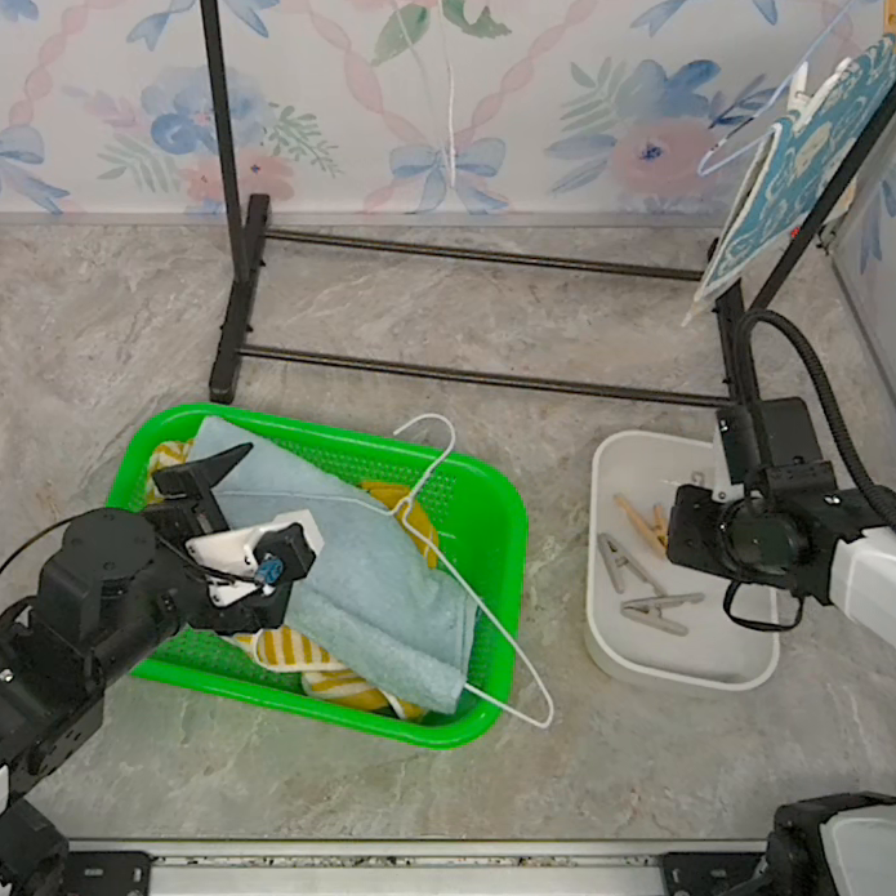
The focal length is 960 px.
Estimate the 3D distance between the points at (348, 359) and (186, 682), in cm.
43.5
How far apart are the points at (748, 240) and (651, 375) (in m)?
0.26
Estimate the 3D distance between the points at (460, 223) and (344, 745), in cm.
67.1
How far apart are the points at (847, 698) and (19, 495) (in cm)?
80.8
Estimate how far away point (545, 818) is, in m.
0.80
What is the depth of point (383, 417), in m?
1.05
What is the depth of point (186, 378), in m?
1.08
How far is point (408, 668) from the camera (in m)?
0.77
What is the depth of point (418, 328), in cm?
113.4
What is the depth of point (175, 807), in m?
0.81
